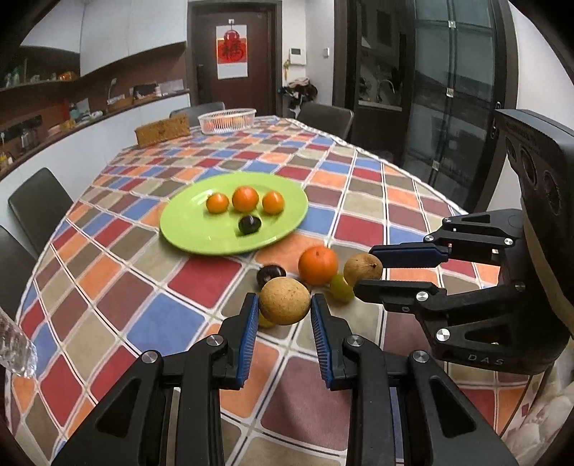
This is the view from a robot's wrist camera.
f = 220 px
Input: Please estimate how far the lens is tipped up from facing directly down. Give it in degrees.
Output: 52 deg
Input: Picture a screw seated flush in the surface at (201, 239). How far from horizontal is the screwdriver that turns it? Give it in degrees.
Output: 71 deg
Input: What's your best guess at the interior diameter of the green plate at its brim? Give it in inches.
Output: 8 inches
